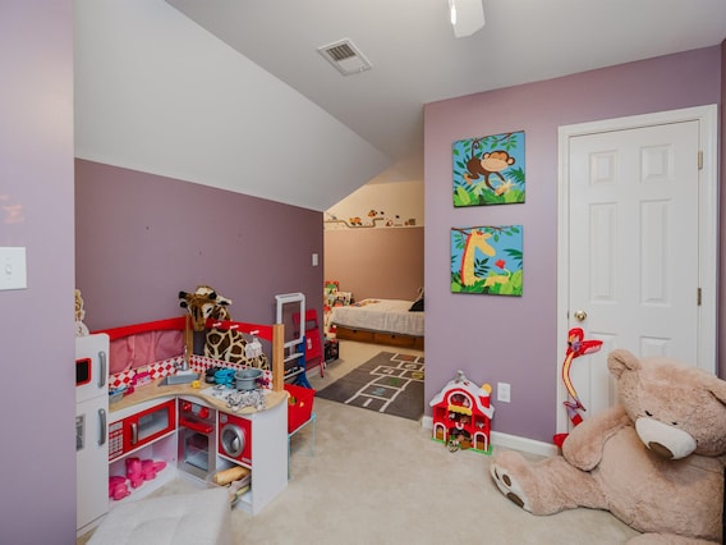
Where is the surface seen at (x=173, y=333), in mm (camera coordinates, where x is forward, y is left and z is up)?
(2515, 1404, -449)

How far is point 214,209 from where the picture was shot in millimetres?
2816

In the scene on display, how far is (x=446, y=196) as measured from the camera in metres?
2.64

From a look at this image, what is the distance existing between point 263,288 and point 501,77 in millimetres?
2692

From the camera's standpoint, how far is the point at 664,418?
1495 mm

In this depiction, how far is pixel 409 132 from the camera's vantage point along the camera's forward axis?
3.37 meters

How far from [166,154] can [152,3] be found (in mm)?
889

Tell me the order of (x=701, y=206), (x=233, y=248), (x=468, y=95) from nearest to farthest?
(x=701, y=206)
(x=468, y=95)
(x=233, y=248)

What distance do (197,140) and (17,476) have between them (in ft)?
6.75

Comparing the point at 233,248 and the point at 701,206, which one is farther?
the point at 233,248

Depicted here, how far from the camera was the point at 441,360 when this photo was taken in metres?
2.68

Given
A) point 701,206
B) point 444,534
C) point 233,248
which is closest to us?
point 444,534

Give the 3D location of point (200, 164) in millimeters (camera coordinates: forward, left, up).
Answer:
(2560, 1229, 817)

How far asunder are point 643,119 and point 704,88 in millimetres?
319

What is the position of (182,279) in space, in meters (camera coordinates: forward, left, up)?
(2.58, 1.37, -0.05)

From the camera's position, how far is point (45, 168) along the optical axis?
1.08 m

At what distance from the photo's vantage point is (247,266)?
3.16m

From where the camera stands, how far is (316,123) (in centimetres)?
295

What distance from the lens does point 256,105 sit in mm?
2455

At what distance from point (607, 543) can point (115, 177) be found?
3.36 meters

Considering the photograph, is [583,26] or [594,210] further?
[594,210]

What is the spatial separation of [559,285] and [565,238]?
328 mm
